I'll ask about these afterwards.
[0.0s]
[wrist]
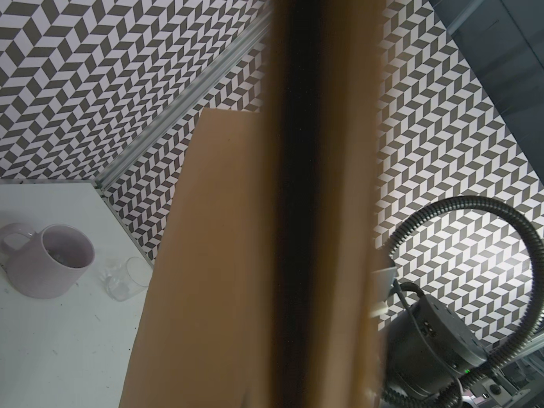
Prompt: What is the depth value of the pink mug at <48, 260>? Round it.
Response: approx. 40 cm

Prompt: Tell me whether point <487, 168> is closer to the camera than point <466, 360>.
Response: no

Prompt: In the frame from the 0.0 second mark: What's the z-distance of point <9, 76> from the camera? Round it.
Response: approx. 37 cm

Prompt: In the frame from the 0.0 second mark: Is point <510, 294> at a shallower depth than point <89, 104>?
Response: no

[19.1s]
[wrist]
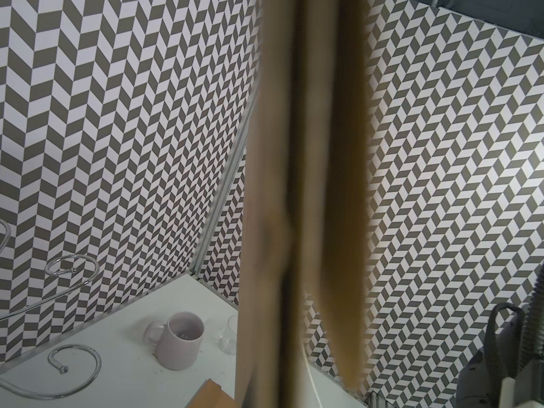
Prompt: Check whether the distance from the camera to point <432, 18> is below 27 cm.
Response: no

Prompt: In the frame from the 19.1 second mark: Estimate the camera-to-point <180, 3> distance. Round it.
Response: approx. 48 cm

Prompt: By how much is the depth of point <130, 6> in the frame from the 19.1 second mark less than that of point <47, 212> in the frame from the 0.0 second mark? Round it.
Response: 12 cm

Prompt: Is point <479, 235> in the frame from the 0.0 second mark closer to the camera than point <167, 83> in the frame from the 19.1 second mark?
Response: no

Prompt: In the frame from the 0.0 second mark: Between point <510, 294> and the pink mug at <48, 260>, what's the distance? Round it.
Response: approx. 103 cm

